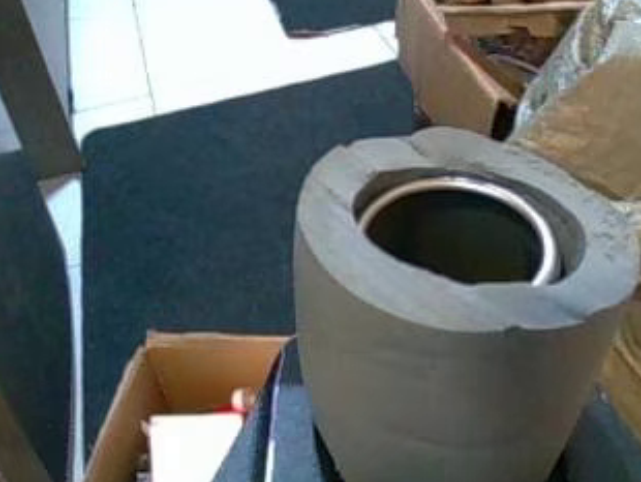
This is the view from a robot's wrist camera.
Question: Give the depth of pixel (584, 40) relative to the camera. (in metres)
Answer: 0.918 m

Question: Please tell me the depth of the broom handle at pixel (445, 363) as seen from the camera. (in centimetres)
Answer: 7.1 cm

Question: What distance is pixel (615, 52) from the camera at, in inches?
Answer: 32.4 in

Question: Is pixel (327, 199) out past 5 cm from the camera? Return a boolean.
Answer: True

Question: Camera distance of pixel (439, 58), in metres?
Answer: 1.345 m

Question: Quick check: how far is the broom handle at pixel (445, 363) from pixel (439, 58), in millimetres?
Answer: 1323 mm

